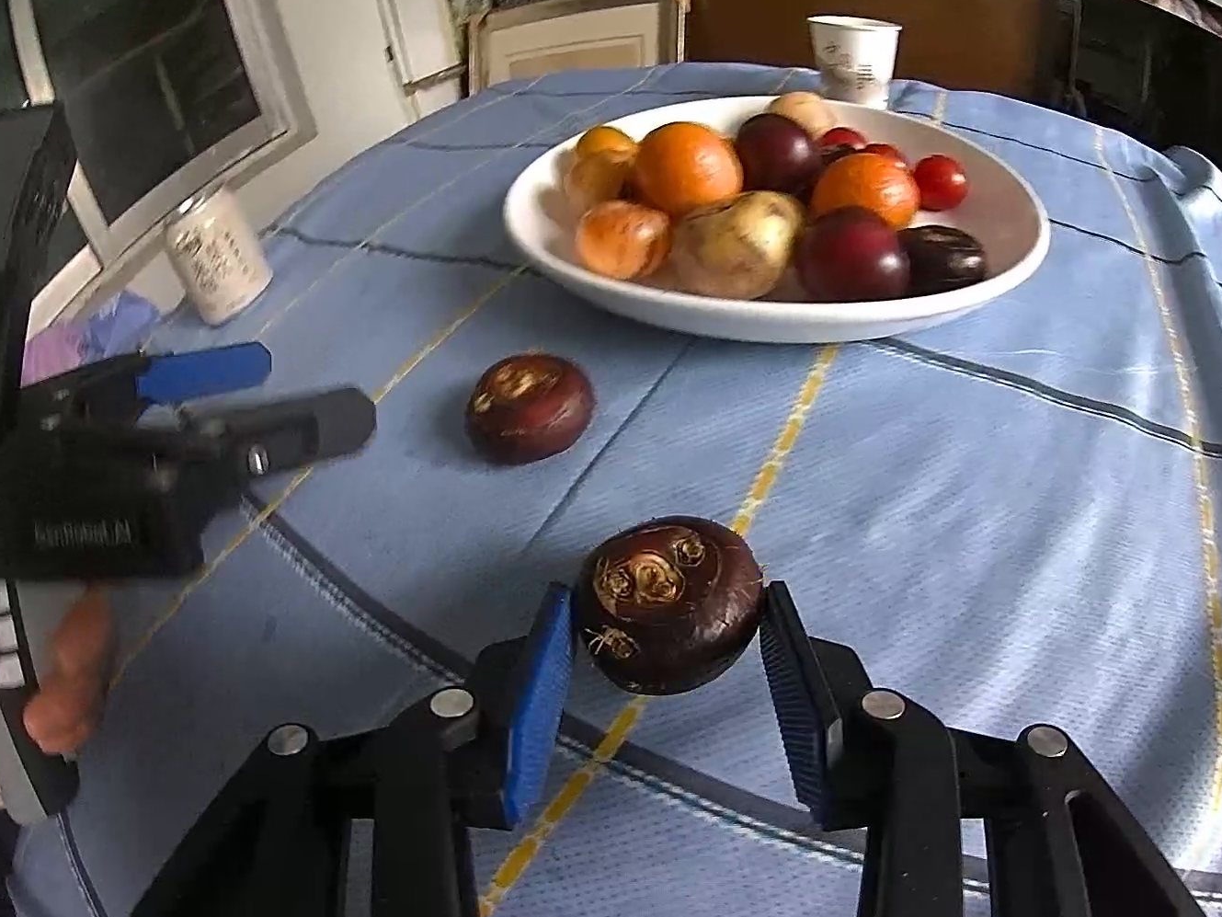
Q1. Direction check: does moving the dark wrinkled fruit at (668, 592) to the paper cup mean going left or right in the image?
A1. Right.

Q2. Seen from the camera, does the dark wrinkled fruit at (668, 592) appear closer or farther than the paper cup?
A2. Closer.

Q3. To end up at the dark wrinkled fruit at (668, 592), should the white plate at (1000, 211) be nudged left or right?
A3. Left.

